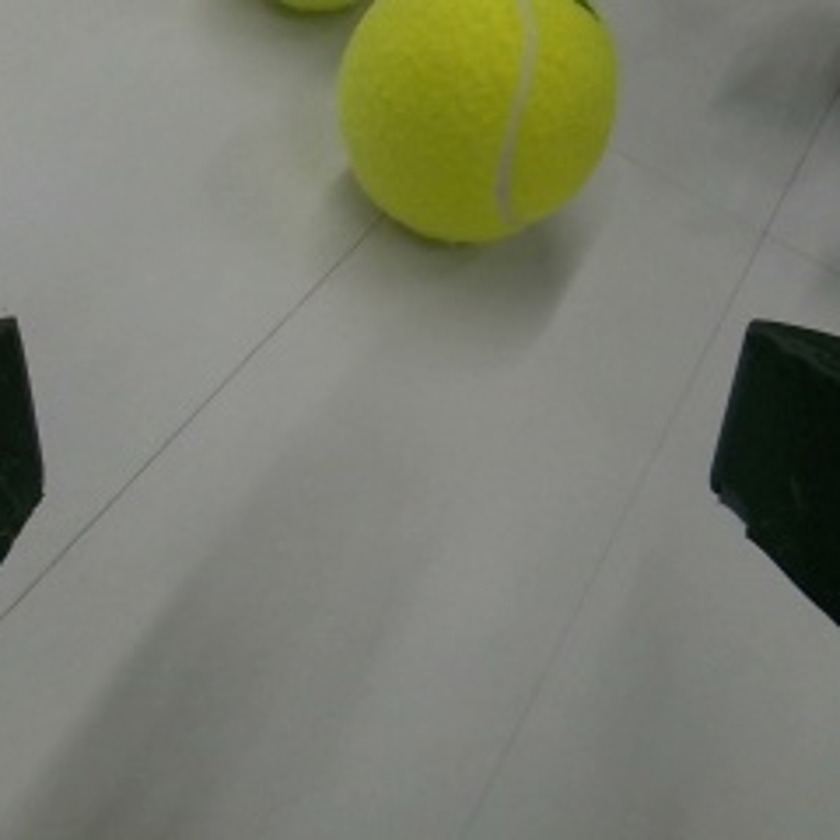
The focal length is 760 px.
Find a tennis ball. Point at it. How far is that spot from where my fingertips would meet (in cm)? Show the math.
Where the fingertips would meet: at (362, 387), depth ≈ 10.8 cm
Tennis ball: at (474, 78), depth ≈ 15.6 cm
Forward = object depth - fingertip depth = 15.6 - 10.8 = 4.8 cm
Right of the fingertips ≈ 2.5 cm
Down from the fingertips ≈ -6.6 cm
Total distance = √(forward² + right² + down²) = √(4.8² + 2.5² + (-6.6)²) = 8.5 cm
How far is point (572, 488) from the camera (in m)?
0.175
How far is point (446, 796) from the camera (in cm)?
13.9
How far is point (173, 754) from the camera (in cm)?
13.5
